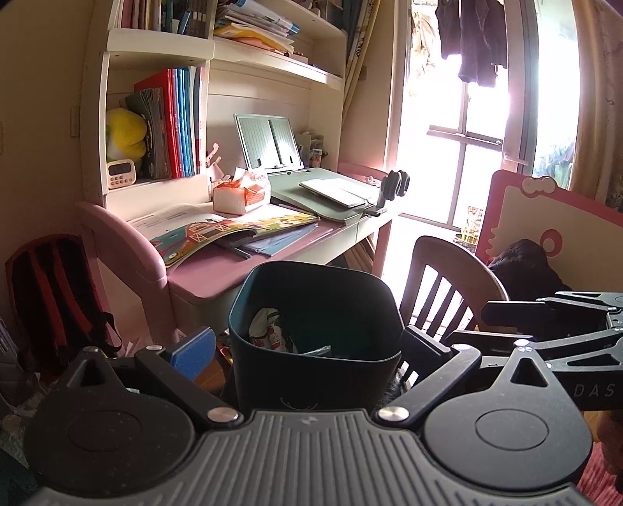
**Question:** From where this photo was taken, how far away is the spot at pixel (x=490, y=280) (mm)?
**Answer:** Approx. 433 mm

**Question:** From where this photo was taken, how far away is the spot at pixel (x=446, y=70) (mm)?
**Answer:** Approx. 1839 mm

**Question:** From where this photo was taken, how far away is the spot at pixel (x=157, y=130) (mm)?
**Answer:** Approx. 598 mm

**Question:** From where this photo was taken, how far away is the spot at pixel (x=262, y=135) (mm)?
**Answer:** Approx. 986 mm

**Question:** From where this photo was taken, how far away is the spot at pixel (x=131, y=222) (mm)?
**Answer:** Approx. 577 mm

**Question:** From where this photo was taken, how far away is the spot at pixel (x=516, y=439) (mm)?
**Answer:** Approx. 42 mm

